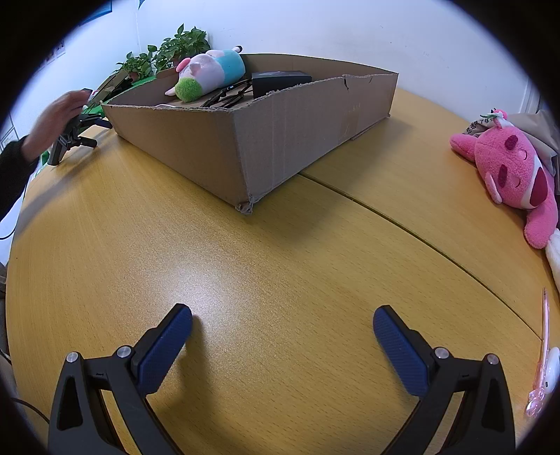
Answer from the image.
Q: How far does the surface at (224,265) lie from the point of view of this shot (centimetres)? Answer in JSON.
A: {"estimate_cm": 13.3}
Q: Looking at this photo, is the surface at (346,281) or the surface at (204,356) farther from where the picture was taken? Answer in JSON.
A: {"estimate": "surface at (346,281)"}
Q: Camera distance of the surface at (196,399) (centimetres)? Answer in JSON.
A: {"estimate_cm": 8.4}
